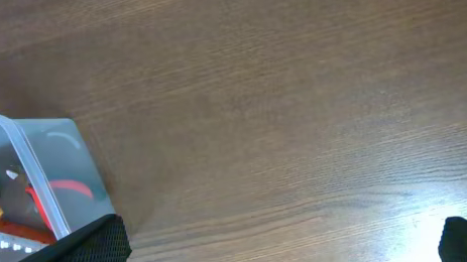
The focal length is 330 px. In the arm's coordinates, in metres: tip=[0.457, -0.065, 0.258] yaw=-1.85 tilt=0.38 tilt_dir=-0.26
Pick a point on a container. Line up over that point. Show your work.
Container: pixel (37, 146)
Going straight down, the gripper lands at: (283, 131)
Error right in the image ≈ -0.216 m
Error up in the image ≈ -0.007 m
Image right, in the arm's axes = (cos(yaw), sin(yaw)) = (cos(-1.85), sin(-1.85)) = (-0.276, -0.961)
Image up, in the arm's axes = (-sin(yaw), cos(yaw)) = (0.961, -0.276)
Move = error right × image right + error up × image up = -0.216 × (-0.276, -0.961) + (-0.007) × (0.961, -0.276) = (0.053, 0.210) m
Goal = tip + move = (0.457, -0.065) + (0.053, 0.210) = (0.510, 0.145) m
Distance to move = √(0.053² + 0.210²) = 0.217 m
Lined up already (within 0.02 m)? 0.217 ≥ 0.02, so no
